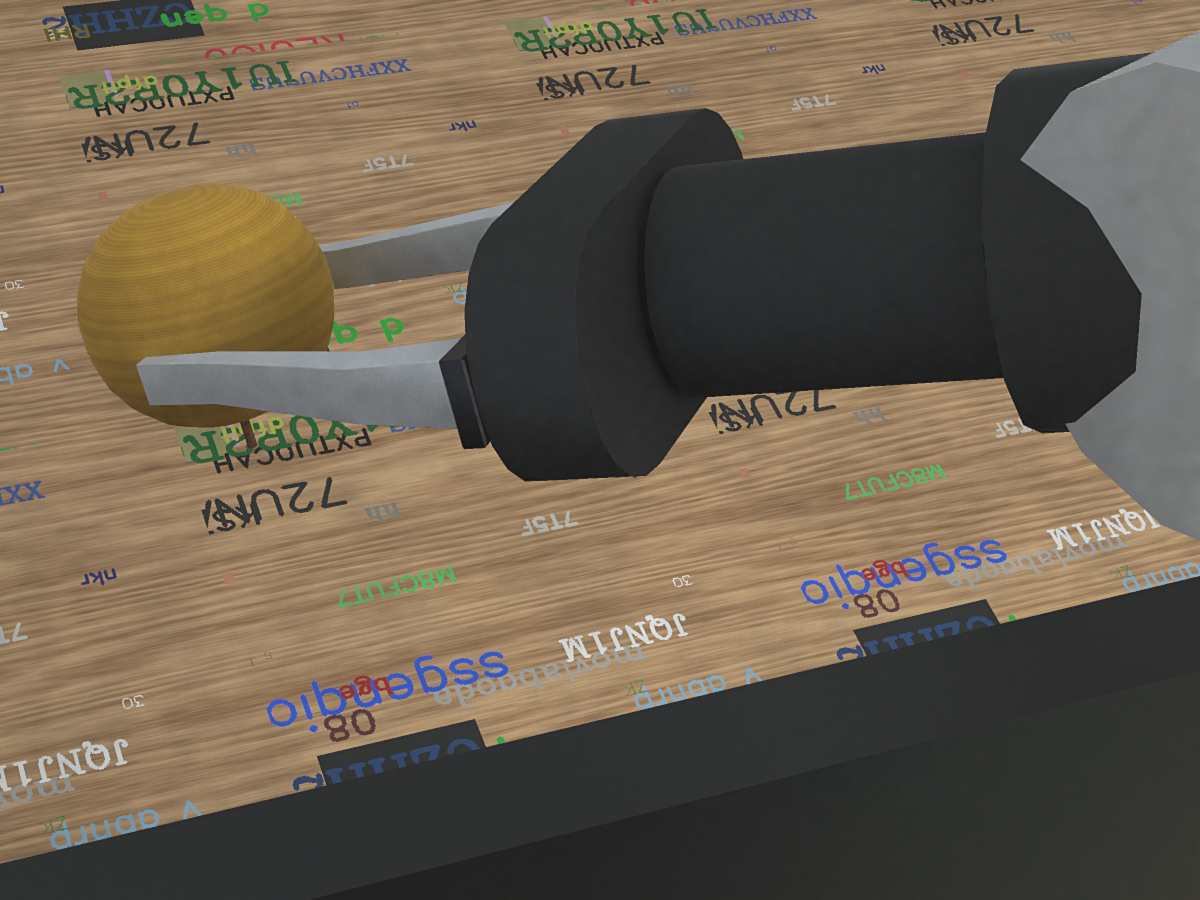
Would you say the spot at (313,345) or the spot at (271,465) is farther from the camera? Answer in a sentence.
That would be the spot at (271,465).
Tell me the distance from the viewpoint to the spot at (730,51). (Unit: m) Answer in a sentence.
I'd estimate 1.91 m.
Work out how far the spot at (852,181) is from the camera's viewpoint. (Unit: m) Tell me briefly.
0.45 m.
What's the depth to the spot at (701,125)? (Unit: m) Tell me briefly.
0.51 m or so.
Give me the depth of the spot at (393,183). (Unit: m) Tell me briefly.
1.74 m, roughly.
